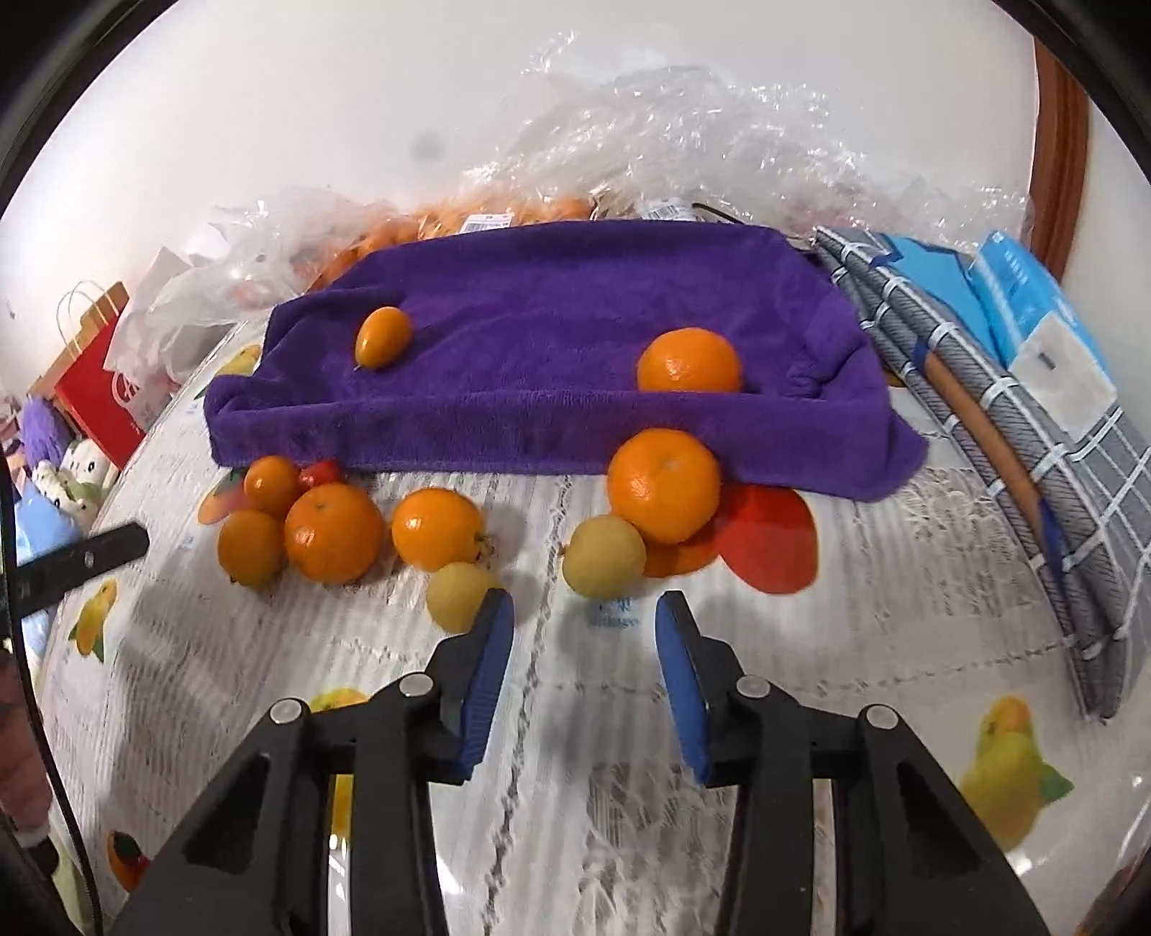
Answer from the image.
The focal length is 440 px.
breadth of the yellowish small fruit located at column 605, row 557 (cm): 2.5
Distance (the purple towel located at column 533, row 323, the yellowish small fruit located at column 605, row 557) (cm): 17.0
